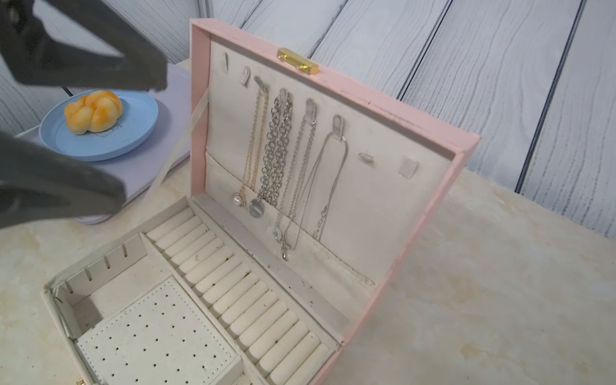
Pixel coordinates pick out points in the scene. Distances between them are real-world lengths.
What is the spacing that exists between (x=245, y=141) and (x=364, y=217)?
0.435 feet

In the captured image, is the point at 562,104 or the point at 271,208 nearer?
the point at 271,208

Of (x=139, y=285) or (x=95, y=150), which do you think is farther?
(x=95, y=150)

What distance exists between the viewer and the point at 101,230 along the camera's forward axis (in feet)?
1.25

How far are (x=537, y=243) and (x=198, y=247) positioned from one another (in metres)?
0.43

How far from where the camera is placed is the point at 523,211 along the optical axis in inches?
18.99

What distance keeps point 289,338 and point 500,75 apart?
443 millimetres

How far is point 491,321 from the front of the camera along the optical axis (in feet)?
1.20

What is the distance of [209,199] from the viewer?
1.176ft

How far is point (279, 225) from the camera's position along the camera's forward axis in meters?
0.30

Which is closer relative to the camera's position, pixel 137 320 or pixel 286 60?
pixel 286 60

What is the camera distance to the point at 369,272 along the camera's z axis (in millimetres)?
243

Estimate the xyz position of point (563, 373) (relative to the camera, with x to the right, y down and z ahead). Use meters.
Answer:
(0.254, 0.172, 0.337)

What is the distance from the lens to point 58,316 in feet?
0.87

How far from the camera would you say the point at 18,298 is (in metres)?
0.31

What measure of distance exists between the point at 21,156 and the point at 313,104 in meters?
0.18

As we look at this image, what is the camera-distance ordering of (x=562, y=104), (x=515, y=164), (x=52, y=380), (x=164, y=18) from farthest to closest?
(x=164, y=18) > (x=515, y=164) > (x=562, y=104) > (x=52, y=380)

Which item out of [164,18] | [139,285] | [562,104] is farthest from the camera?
[164,18]

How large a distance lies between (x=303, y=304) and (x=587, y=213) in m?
0.42

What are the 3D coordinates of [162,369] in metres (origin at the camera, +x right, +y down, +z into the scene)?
(-0.128, 0.145, 0.243)

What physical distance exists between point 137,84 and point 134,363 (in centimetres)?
23.1

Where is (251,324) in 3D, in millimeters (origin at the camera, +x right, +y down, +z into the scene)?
(-54, 118, 278)

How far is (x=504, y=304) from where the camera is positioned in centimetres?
38.1
